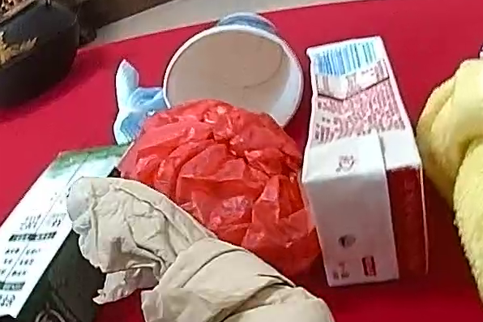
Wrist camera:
Seen from the camera, does the tipped paper cup appear farther or closer than the red-and-white milk carton located at (364,182)?
[1] closer
[2] farther
[2]

To put the red-and-white milk carton located at (364,182) where the red plastic bag located at (234,182) is, should it go right or left in the photo?
[1] right
[2] left
[2]

Direction check: does moving the red-and-white milk carton located at (364,182) to the tipped paper cup mean going left or right in the image?
[1] left
[2] right
[1]

